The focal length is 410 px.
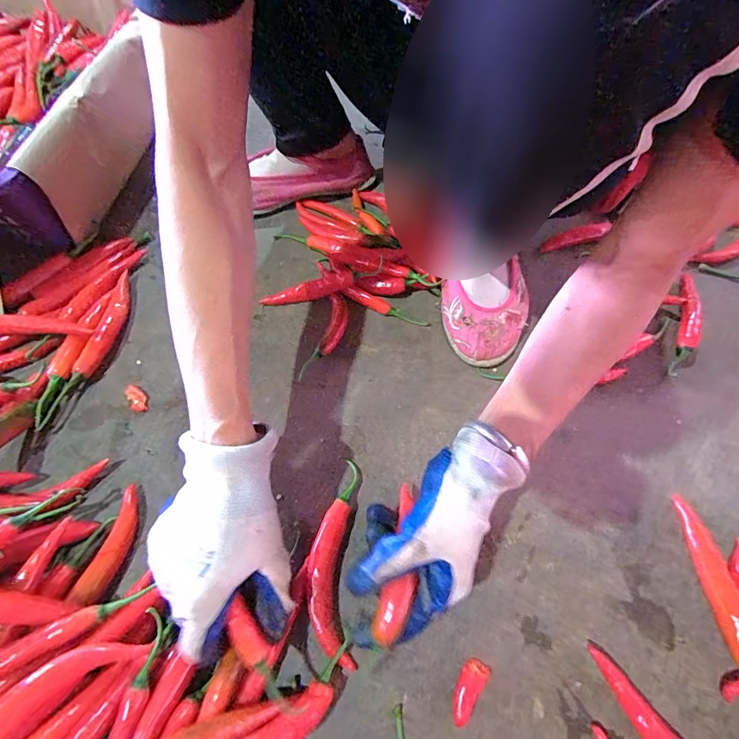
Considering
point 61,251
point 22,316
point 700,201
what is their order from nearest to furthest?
point 700,201, point 22,316, point 61,251

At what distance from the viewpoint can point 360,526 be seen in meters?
0.364

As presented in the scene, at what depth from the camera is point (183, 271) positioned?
0.281 meters

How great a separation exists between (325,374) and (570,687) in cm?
33.0

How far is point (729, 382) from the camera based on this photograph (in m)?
0.438

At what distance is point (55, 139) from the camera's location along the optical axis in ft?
1.414

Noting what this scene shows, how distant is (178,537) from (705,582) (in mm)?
414

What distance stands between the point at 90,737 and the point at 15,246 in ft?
1.464

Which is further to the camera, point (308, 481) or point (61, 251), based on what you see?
point (61, 251)

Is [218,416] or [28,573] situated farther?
[28,573]

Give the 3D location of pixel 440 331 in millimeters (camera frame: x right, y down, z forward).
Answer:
(81, -44, 472)

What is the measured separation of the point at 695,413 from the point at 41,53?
0.969 metres

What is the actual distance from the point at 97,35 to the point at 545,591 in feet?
3.060

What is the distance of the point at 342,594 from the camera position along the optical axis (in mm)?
337

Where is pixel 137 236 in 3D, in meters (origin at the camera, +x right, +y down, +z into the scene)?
(-0.295, -0.169, 0.521)

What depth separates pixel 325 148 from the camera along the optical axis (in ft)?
1.669

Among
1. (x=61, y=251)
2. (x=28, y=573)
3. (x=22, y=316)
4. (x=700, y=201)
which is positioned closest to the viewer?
(x=700, y=201)

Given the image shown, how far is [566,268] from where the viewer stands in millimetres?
518

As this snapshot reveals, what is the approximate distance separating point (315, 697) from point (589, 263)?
0.385 m

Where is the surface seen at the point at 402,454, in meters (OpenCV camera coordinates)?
(0.032, 0.082, 0.397)

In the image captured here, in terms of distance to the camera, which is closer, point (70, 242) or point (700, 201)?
point (700, 201)

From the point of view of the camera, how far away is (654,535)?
360 millimetres

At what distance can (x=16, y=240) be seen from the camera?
16.97 inches
